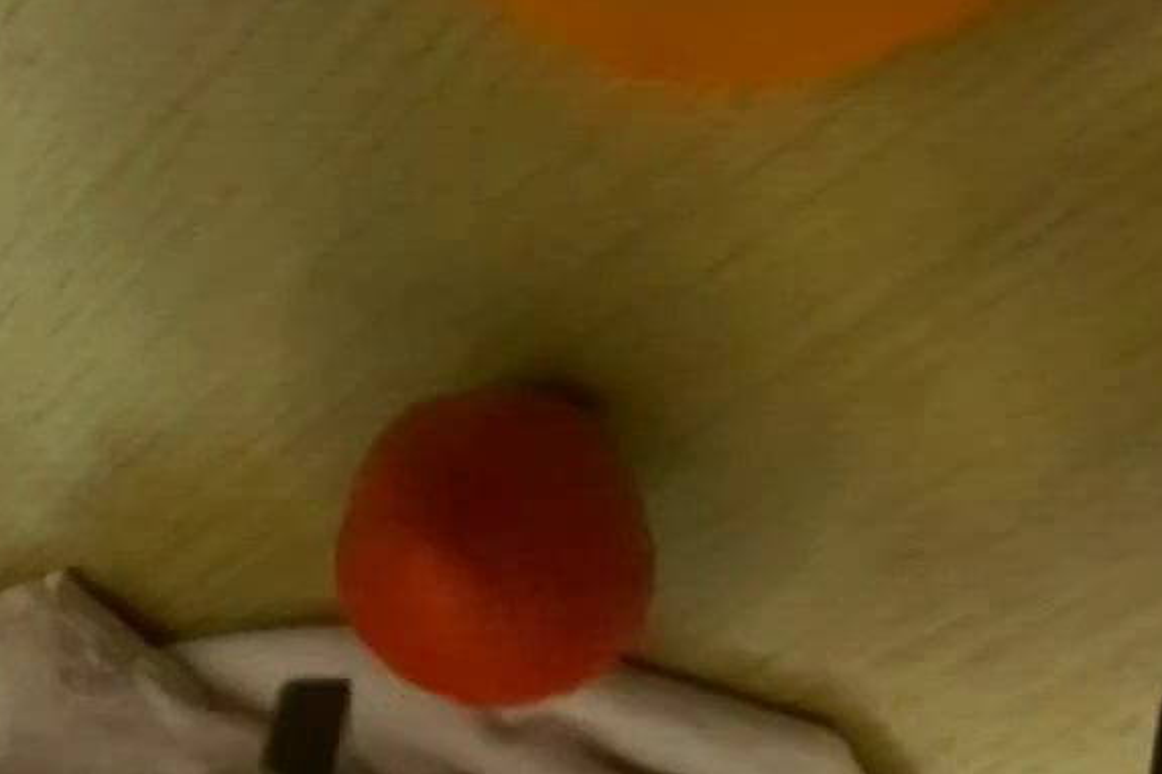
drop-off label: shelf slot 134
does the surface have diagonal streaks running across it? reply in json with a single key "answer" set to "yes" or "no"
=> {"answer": "yes"}
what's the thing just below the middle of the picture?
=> it's a smooth, round reddish-orange object, like a ball or a piece of fruit.
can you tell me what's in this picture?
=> a round reddish-orange object sits on a streaky, wood-like surface, with crumpled pale material along the bottom and the edge of something orange at the top.
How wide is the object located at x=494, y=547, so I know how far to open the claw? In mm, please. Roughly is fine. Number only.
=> 42
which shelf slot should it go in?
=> shelf slot 134
